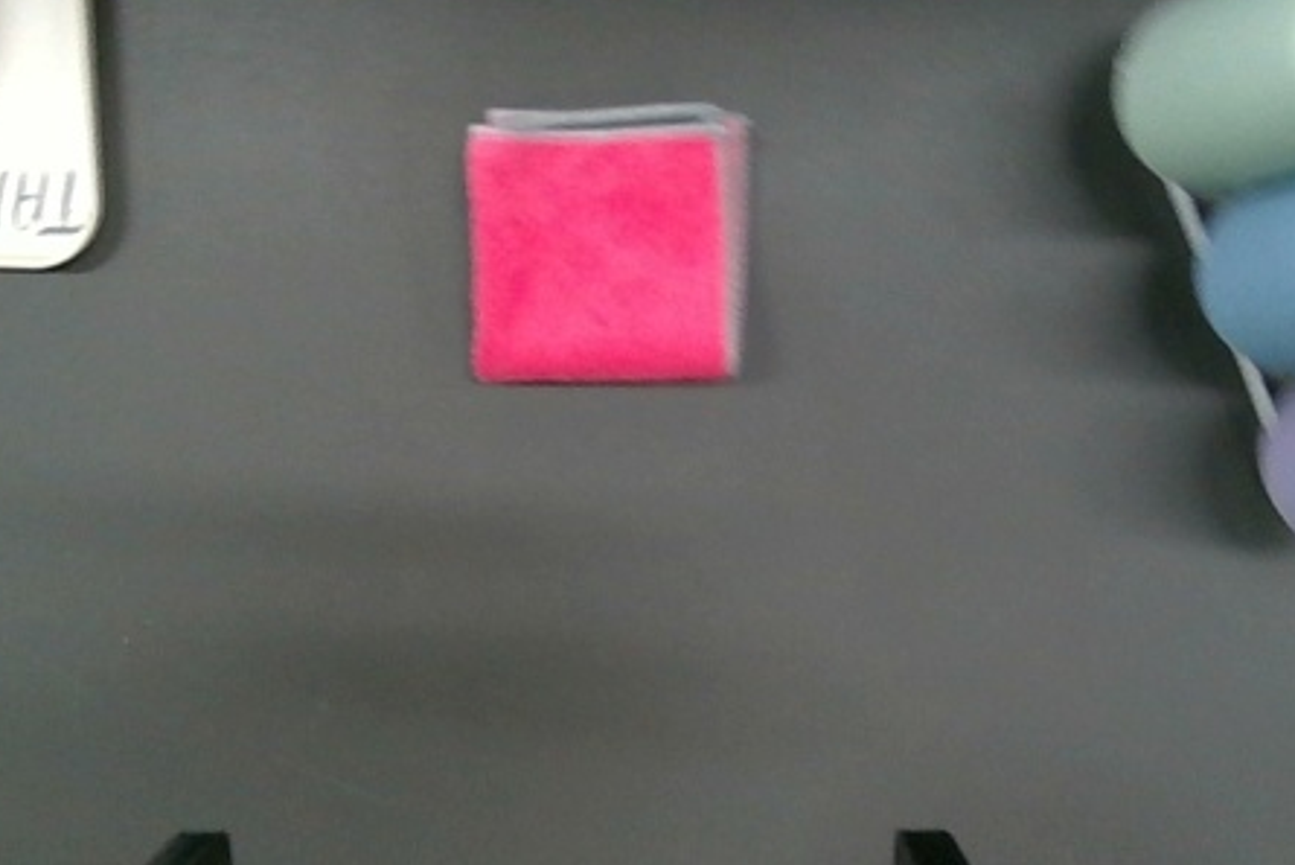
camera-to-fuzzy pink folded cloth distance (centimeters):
51.0
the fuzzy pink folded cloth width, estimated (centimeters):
12.6
